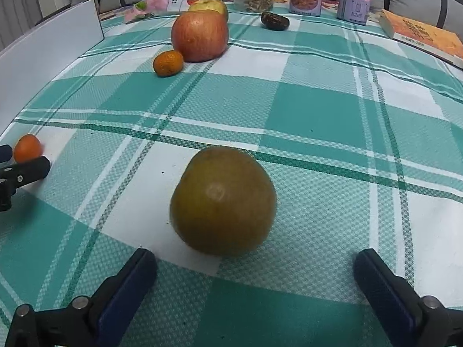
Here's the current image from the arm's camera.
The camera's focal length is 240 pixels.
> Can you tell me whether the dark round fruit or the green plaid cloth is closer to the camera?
the green plaid cloth
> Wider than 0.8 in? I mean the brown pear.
yep
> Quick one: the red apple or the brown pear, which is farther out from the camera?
the red apple
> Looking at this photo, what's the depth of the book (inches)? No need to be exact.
approximately 13 in
